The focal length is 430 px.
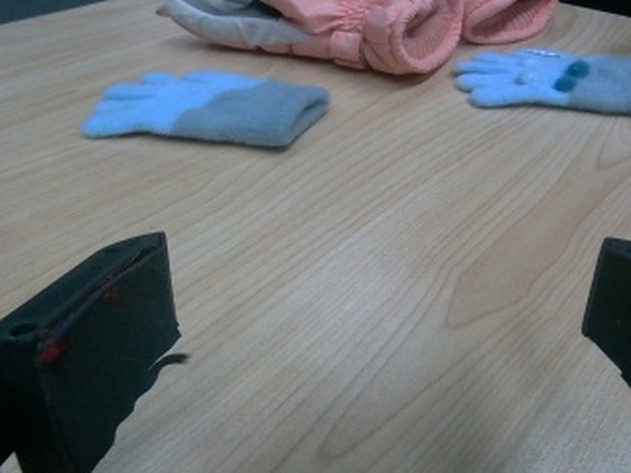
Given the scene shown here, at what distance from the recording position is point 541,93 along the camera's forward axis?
0.24m

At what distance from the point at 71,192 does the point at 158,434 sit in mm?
135

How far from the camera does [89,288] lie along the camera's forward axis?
2.67 inches

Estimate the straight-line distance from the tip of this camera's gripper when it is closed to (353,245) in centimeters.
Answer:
5.9

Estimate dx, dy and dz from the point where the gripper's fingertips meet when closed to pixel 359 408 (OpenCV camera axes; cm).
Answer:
(-0.4, 4.3, 1.0)

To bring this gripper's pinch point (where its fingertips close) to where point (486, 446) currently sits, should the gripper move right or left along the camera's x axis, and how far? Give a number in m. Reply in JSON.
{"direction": "right", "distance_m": 0.029}

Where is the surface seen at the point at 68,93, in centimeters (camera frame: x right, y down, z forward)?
(-16.2, -9.4, 28.7)

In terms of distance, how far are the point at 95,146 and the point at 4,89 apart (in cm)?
12.1

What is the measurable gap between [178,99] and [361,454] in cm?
21.5

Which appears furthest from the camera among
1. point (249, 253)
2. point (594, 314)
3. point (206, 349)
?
point (249, 253)

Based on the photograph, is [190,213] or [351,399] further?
[190,213]

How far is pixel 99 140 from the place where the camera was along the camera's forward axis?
9.45 inches

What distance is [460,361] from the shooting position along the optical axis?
13.1 centimetres

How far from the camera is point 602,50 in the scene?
300 millimetres

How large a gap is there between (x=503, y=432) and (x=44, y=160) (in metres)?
0.24

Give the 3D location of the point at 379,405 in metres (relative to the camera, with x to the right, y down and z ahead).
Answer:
(0.019, 0.049, 0.122)

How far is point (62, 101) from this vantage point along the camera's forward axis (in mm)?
279

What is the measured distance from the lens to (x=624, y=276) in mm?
76

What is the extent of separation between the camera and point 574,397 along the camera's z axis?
0.394 ft

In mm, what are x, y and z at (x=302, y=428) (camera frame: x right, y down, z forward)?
(-3, 54, 119)

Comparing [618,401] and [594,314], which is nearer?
[594,314]

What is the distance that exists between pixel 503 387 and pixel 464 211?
81 millimetres

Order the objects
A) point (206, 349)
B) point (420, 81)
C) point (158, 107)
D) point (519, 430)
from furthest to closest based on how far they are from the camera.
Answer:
1. point (420, 81)
2. point (158, 107)
3. point (206, 349)
4. point (519, 430)

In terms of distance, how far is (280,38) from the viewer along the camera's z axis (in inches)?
11.63

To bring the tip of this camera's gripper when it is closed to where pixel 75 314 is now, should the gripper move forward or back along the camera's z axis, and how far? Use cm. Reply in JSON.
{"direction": "back", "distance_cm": 4.9}

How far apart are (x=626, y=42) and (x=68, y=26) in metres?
0.47

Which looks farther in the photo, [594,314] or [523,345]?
[523,345]
